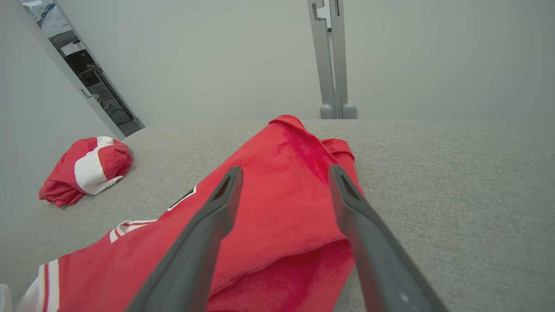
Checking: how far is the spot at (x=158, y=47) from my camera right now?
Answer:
0.762 m
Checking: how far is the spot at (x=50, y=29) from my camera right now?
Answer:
0.865 m
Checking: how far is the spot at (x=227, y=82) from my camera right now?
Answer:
0.746 m
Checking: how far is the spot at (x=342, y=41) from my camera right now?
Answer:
0.530 m
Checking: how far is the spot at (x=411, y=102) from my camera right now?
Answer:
0.555 m
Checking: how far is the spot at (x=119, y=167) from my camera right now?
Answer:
0.355 m
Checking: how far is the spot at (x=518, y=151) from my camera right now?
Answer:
0.211 m
